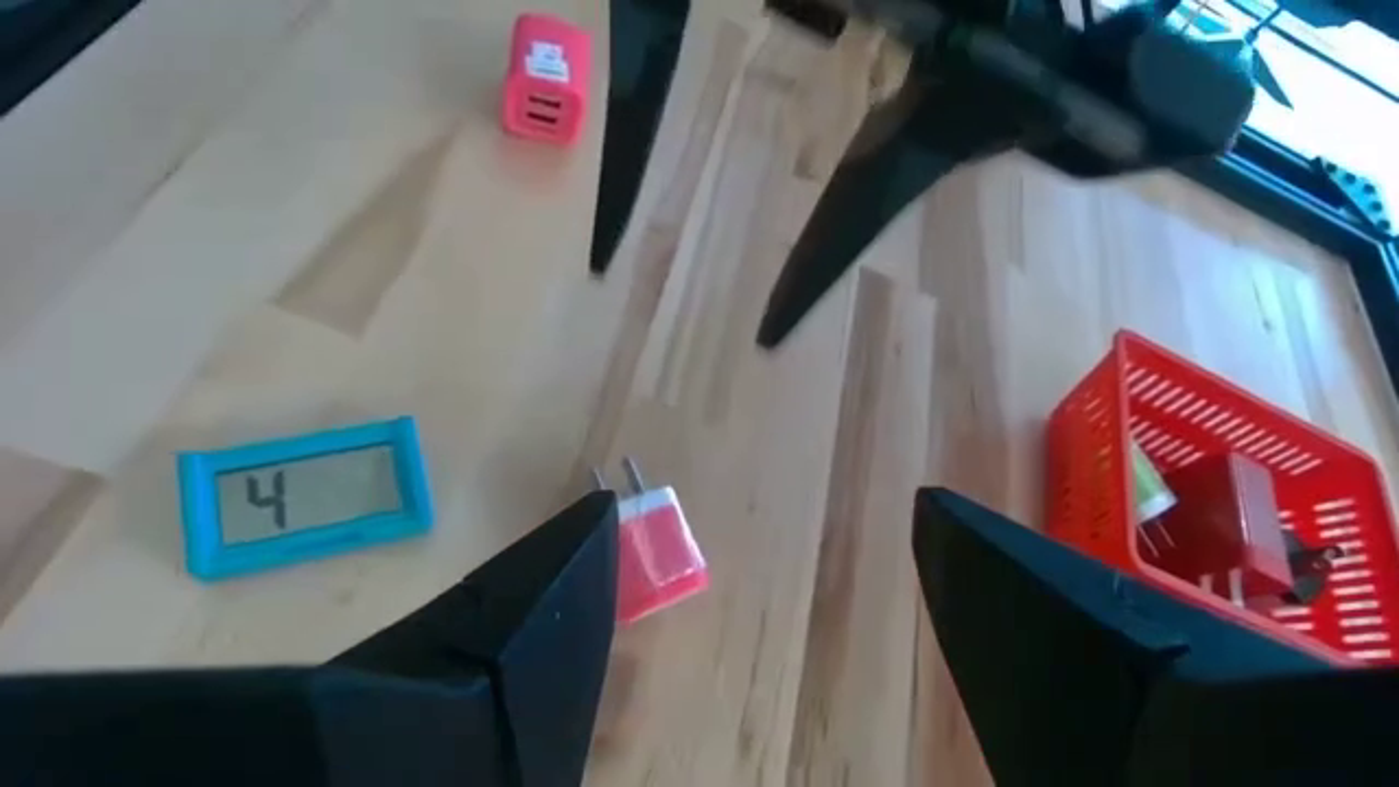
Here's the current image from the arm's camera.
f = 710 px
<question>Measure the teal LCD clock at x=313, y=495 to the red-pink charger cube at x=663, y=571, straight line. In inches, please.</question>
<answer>Approximately 4.2 inches</answer>
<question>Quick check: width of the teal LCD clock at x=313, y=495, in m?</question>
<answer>Approximately 0.036 metres</answer>
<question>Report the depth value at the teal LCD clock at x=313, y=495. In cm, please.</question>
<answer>Approximately 20.6 centimetres</answer>
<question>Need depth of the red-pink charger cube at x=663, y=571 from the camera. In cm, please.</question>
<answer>Approximately 21.6 centimetres</answer>
